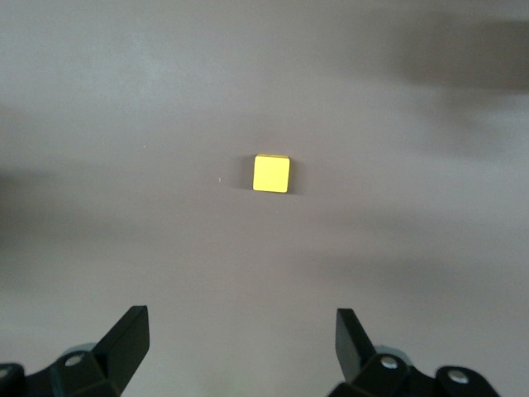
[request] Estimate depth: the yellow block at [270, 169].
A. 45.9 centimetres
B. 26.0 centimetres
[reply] A
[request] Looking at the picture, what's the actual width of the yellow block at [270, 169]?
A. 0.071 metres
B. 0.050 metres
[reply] B
